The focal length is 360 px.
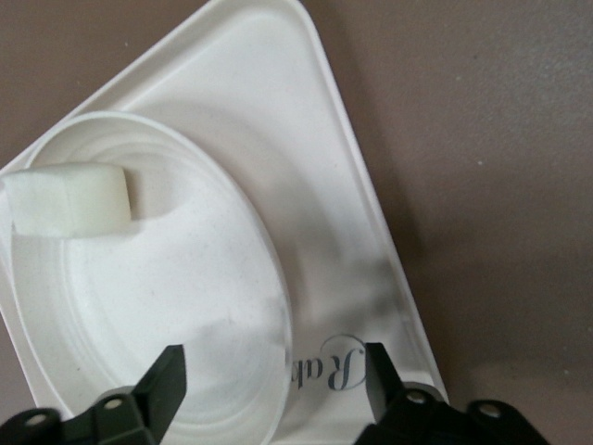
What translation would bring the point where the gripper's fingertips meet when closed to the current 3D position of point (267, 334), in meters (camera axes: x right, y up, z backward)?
(-0.005, 0.005, -0.013)

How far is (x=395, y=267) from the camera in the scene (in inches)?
5.73

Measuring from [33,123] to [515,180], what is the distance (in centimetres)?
28.1

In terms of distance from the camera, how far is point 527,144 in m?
0.119

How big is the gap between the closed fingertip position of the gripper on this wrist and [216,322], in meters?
0.043

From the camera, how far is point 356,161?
5.67 inches

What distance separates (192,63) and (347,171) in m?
0.092

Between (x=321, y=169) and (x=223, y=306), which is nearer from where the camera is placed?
(x=321, y=169)

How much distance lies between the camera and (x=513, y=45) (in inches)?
4.57

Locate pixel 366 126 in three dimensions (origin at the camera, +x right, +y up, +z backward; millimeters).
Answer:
(27, 39, -142)

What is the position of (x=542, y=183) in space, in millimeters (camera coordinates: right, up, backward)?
(82, 14, -119)

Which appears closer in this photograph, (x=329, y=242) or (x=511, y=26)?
(x=511, y=26)

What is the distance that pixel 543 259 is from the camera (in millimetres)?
123

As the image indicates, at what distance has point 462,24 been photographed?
121 millimetres

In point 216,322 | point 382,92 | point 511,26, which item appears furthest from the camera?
point 216,322

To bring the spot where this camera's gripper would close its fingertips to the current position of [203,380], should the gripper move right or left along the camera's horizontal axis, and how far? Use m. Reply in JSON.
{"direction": "left", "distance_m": 0.043}

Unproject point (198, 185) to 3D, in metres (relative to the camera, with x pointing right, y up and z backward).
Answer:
(-0.050, 0.019, -0.178)

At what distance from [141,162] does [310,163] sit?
0.312 ft

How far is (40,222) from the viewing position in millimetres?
176

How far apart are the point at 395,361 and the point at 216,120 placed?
135mm

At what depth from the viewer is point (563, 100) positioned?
0.371ft

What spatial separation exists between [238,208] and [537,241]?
12.1cm

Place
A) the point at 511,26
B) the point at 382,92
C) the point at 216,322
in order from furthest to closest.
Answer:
the point at 216,322
the point at 382,92
the point at 511,26

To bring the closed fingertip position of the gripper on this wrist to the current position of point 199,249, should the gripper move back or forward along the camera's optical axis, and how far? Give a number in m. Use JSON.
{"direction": "forward", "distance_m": 0.022}

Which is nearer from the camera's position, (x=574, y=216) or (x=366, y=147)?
(x=574, y=216)

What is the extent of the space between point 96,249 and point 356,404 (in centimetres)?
17.5

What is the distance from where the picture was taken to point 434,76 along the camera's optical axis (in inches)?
5.05
